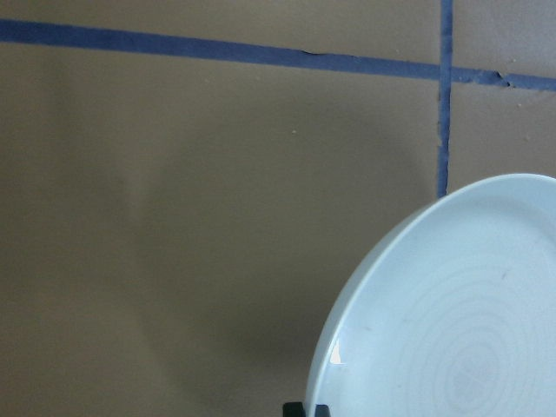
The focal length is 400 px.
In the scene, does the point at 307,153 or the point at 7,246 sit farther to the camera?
the point at 307,153

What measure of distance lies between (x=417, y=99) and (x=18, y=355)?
0.790 feet

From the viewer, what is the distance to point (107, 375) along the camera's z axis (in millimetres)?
187

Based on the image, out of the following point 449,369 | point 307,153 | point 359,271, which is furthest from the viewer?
point 307,153

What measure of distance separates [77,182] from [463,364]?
7.68 inches

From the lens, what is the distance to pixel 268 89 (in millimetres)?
204

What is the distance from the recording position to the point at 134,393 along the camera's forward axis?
0.630 ft

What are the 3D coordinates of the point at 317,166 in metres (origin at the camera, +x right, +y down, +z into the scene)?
(0.021, -0.024, 0.217)

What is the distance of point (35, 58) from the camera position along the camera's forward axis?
0.558 feet

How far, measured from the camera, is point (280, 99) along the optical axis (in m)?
0.207

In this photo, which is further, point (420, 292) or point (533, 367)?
point (533, 367)

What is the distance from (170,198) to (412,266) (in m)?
0.114

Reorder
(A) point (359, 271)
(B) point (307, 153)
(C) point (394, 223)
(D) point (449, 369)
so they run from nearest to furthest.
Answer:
(A) point (359, 271), (D) point (449, 369), (B) point (307, 153), (C) point (394, 223)

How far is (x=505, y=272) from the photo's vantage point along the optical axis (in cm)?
19.1

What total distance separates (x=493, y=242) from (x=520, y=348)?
5.9 cm

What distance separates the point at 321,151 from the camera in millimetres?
217

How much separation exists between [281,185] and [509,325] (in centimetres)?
13.1

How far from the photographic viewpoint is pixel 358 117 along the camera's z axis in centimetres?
22.4

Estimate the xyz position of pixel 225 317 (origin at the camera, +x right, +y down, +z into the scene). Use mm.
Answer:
(-27, 54, 204)

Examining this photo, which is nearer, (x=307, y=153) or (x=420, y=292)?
(x=420, y=292)

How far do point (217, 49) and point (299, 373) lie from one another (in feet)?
0.570

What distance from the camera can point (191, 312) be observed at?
0.198 m

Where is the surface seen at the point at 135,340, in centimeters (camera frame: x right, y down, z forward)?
(-6.7, 6.1, 19.0)
